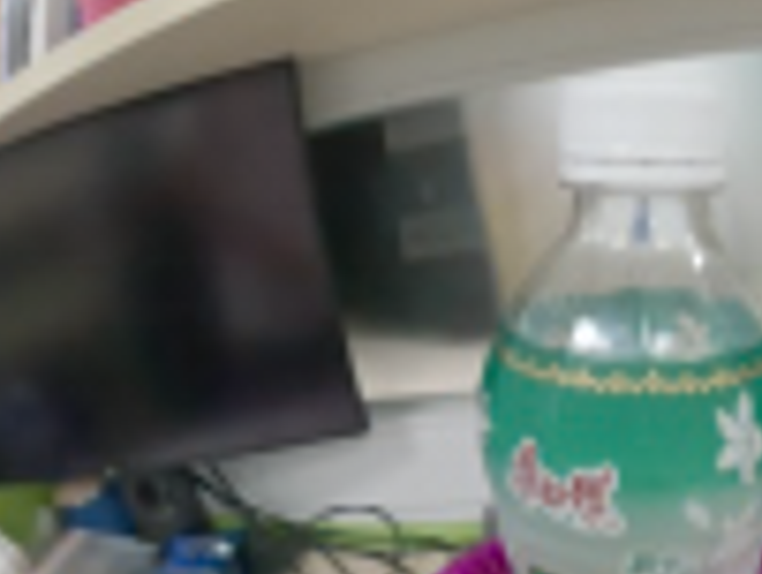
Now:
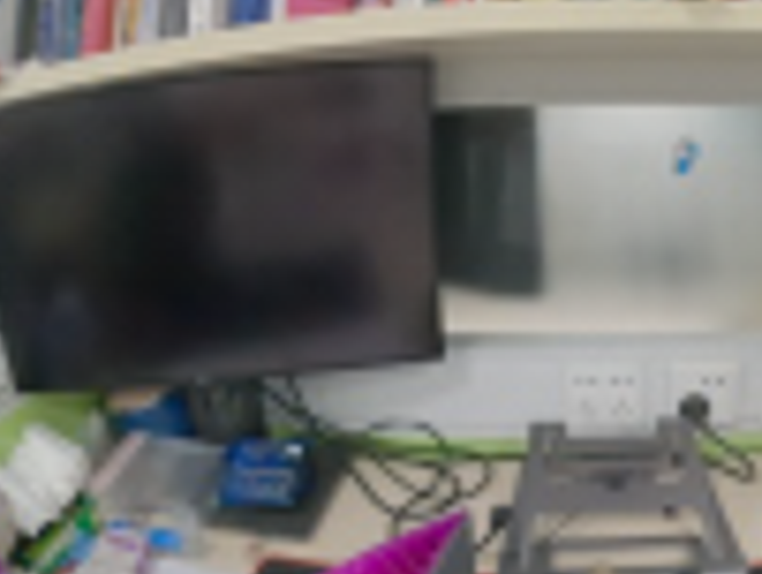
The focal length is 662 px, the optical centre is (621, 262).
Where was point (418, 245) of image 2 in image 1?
[317, 294]
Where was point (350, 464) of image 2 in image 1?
[297, 562]
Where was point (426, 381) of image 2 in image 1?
[367, 457]
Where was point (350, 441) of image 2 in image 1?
[296, 534]
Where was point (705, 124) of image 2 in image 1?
[666, 84]
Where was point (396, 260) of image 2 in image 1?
[289, 315]
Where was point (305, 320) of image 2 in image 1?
[202, 398]
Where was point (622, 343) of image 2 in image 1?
hidden
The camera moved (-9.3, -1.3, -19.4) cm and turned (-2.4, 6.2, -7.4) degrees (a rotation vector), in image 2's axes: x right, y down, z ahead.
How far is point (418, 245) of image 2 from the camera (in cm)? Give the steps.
In image 1: (317, 294)
Lens distortion: too large to triangulate
Estimated depth: about 65.9 cm
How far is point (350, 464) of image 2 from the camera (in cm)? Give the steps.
In image 1: (297, 562)
Lens distortion: too large to triangulate
Estimated depth: about 72.9 cm
